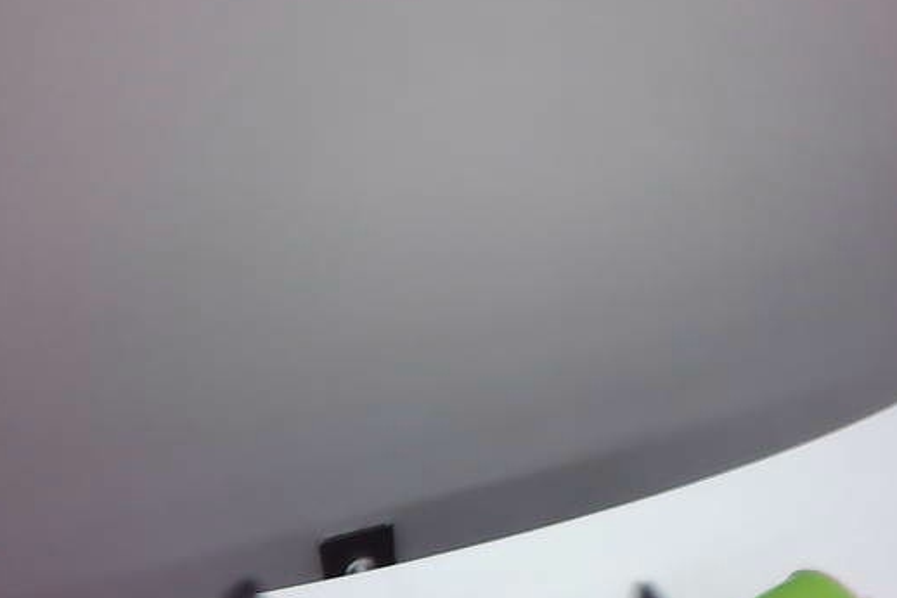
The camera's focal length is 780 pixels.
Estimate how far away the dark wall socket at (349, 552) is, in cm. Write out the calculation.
Real span ≈ 9.0 cm
Opposite edges: (320, 559), (396, 542)
Apparent span = √((396 − 320)² + (559 − 542)²) = 78 px
Distance = focal length × real span / apparent span = 780 × 9.0 / 78 = 90.0 cm
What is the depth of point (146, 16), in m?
0.631
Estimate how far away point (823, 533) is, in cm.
54.0
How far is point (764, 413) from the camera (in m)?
1.092
